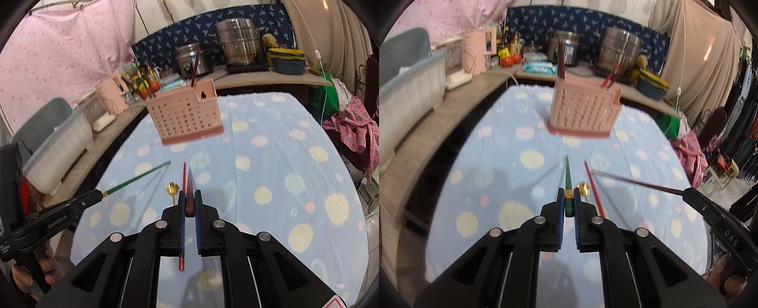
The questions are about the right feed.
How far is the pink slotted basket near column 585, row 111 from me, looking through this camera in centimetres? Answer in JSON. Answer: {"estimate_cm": 34.9}
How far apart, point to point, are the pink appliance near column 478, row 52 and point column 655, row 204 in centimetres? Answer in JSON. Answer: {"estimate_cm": 90.5}
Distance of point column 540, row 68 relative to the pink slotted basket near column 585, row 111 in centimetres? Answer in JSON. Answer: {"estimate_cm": 52.7}
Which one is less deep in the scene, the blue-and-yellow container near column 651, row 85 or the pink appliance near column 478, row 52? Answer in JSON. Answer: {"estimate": "pink appliance"}
